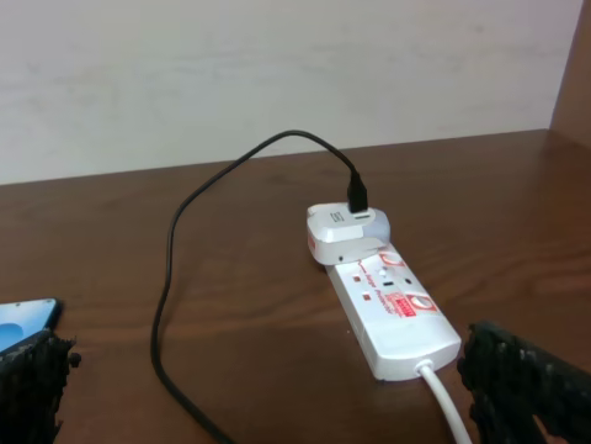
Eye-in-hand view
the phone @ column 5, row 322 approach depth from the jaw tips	0.197 metres
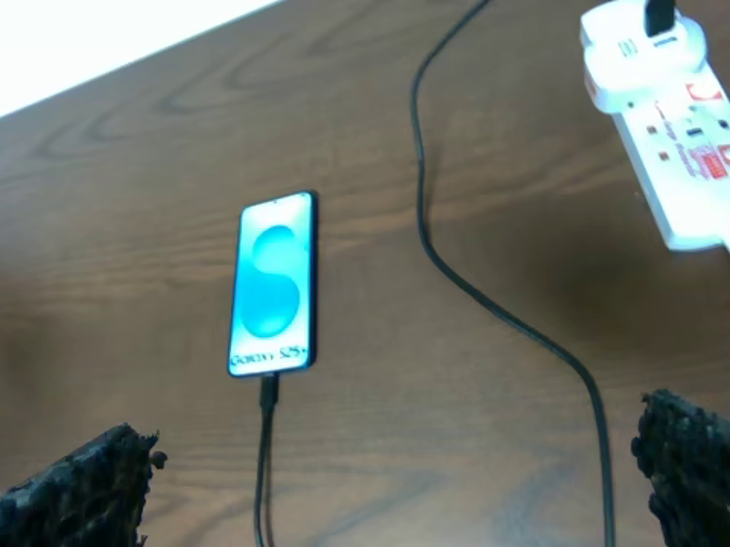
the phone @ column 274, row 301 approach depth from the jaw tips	0.282 metres
